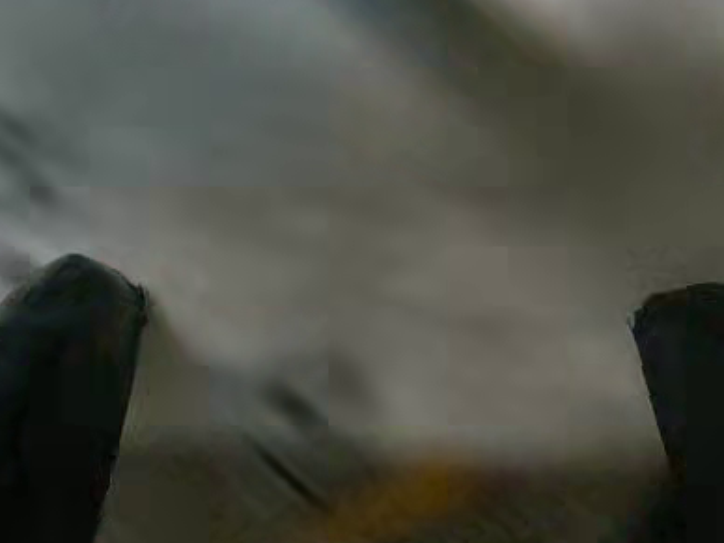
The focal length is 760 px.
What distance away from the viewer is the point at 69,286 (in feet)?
0.269

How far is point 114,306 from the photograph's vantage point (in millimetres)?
88

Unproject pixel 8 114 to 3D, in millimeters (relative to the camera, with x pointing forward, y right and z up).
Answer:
(91, -43, 19)

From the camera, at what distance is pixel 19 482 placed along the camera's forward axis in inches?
2.49

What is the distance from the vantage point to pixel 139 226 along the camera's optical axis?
0.325ft

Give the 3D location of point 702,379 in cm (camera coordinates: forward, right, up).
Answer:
(8.7, 3.8, -1.2)

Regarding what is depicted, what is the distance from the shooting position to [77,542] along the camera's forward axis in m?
0.079

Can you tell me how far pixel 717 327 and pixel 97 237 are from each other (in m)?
0.076

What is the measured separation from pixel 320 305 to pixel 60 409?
0.155 feet

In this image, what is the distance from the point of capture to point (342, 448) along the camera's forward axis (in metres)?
0.124

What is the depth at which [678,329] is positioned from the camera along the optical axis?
9.4 centimetres

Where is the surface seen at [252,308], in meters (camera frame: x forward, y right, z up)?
(0.108, -0.016, -0.005)

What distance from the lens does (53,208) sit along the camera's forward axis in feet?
0.317

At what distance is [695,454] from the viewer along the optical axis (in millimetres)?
91
